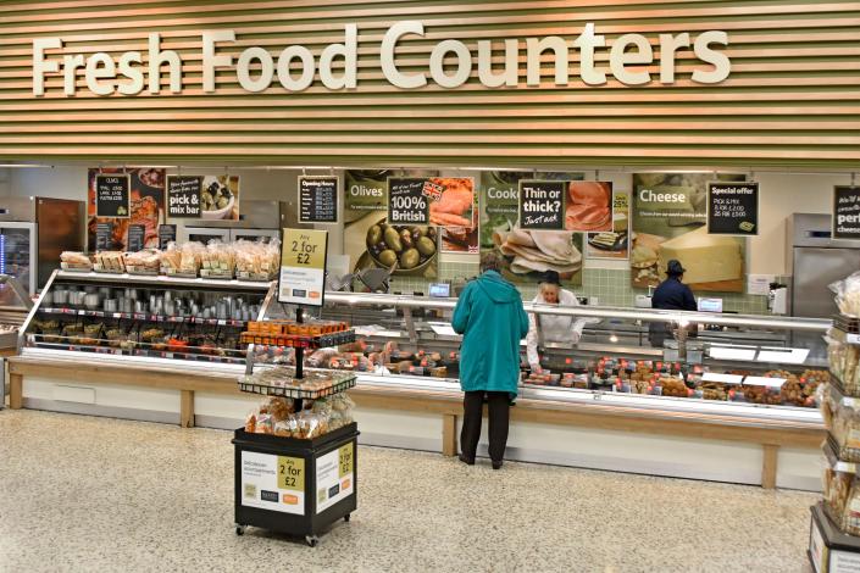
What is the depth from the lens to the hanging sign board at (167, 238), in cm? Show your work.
Opposite edges: (164, 223), (164, 249)
Real size across the line of sight ~ 36.8 cm
Apparent size = 249 - 223 = 26 px
Focal length ~ 750 px
Distance from the camera = focal length * real size / apparent size = 750 * 36.8 / 26 = 1061.5 cm
